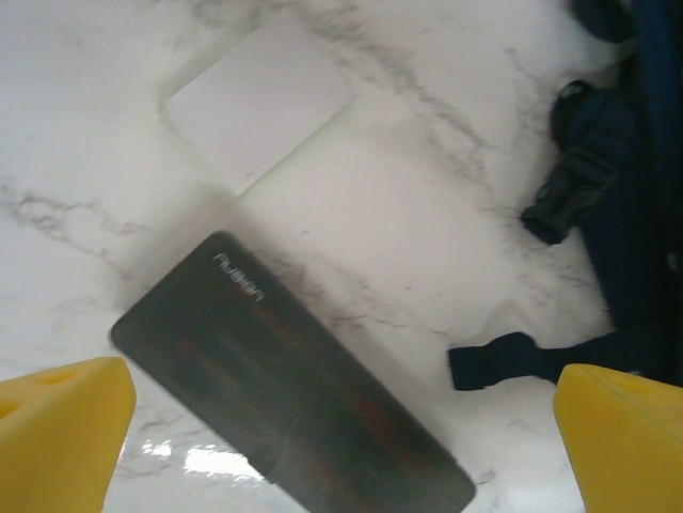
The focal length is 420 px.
the spot at x=49, y=348–the whitish block at x=258, y=102 distance: 14.7 cm
the spot at x=520, y=278–the spot at x=133, y=292 distance: 20.8 cm
the spot at x=158, y=128–the spot at x=486, y=146 distance: 16.9 cm
the spot at x=330, y=471–the spot at x=393, y=40 distance: 21.8 cm
measured depth of the spot at x=158, y=128: 19.1 cm
the whitish block at x=258, y=102 depth estimate: 19.8 cm
